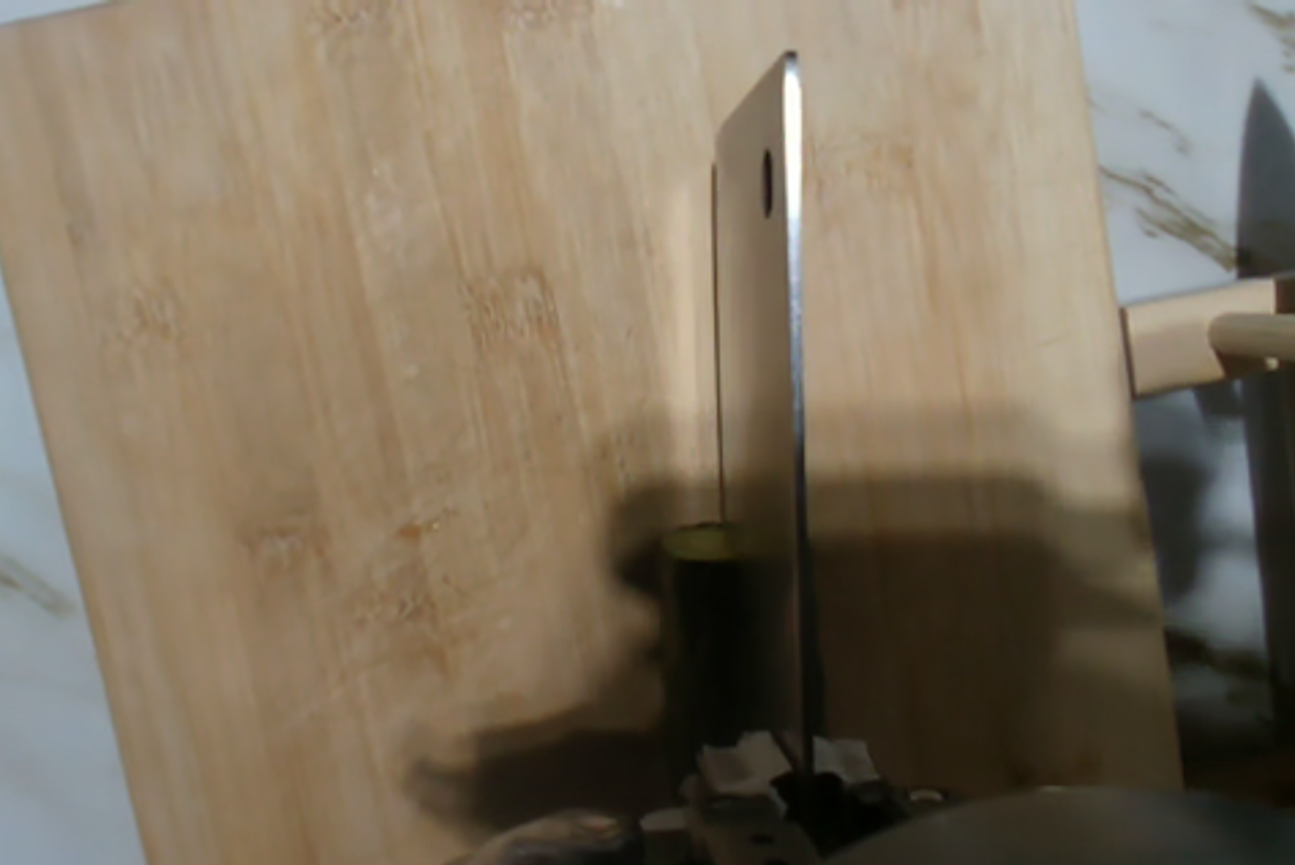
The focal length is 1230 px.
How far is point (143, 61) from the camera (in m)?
0.26
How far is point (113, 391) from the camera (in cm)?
27.2
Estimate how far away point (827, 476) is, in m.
0.27
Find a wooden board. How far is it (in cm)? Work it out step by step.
Location: (347, 203)
Opposite edges: (64, 510), (1109, 302)
Size in pixels = √((1109 − 64)² + (510 − 302)²) = 1065 px
Physical size ≈ 23.2 cm
Distance = focal length × physical size ÷ size in pixels = 1230 × 23.2 ÷ 1065 = 26.8 cm
